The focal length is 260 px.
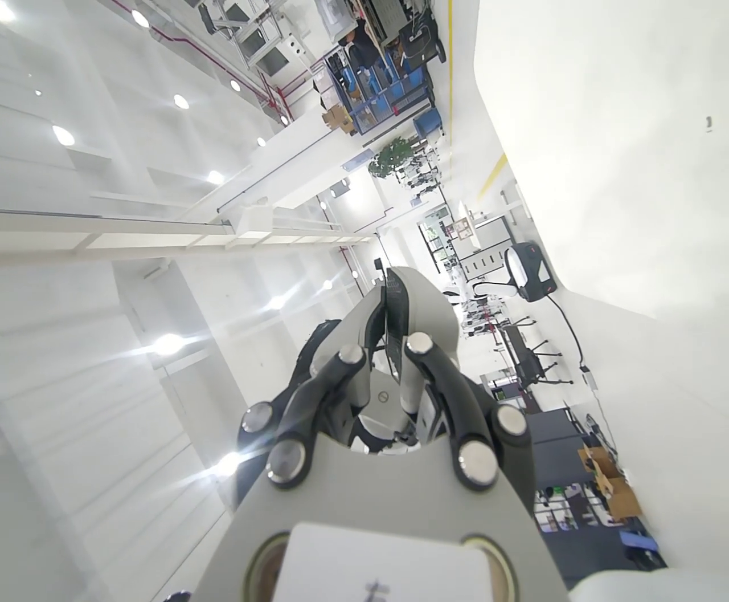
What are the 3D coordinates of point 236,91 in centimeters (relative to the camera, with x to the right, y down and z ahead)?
(-349.6, -442.8, 592.0)

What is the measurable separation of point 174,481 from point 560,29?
17.844ft

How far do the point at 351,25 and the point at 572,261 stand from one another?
4.237 metres

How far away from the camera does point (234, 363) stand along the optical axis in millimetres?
4526

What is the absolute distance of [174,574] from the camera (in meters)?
3.225

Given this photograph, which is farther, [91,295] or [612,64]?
[91,295]

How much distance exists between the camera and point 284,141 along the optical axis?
16.711ft

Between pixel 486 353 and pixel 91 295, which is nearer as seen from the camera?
pixel 91 295

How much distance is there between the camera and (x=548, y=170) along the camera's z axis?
0.458m

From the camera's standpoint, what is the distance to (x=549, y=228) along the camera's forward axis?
0.562 meters

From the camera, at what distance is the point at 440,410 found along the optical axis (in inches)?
2.90

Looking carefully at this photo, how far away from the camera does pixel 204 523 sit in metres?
3.616

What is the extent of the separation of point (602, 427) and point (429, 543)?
483.8cm

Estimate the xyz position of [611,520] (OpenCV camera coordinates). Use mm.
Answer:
(3156, 3355, 3541)

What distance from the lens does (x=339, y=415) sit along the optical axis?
3.18 inches

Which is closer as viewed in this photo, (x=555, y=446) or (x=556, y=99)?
(x=556, y=99)

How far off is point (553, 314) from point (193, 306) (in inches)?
224.16

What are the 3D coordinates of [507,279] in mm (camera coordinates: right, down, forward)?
(1739, -35, 3644)

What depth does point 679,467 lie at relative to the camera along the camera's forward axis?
1.908 meters

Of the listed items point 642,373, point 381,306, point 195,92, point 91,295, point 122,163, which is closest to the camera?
point 381,306

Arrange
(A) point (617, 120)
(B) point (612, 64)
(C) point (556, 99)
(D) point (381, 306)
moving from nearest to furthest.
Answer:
(D) point (381, 306) → (B) point (612, 64) → (A) point (617, 120) → (C) point (556, 99)

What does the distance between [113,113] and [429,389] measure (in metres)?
6.418

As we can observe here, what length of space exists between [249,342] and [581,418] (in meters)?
5.883
